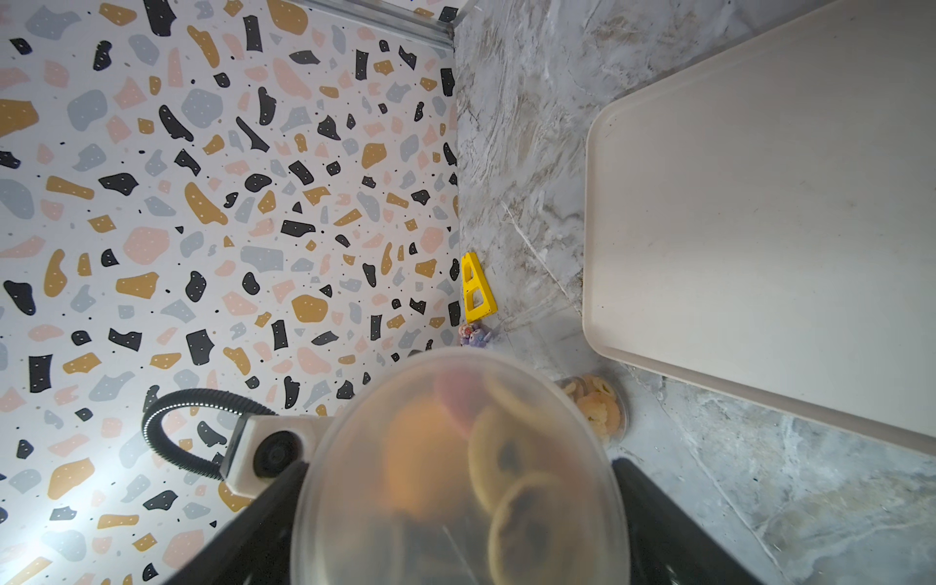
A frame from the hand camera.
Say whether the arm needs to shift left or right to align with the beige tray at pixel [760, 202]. right
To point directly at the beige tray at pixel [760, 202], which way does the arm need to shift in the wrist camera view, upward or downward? up
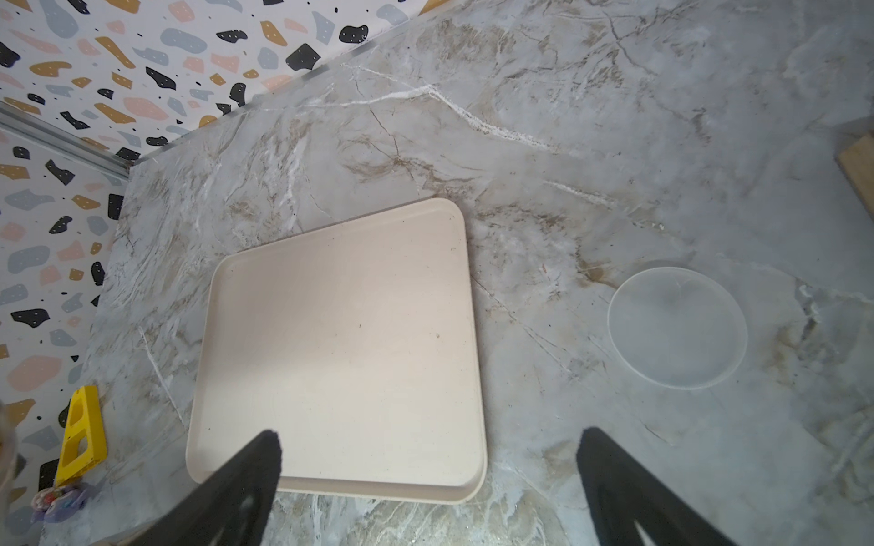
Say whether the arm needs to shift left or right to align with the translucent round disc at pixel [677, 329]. right
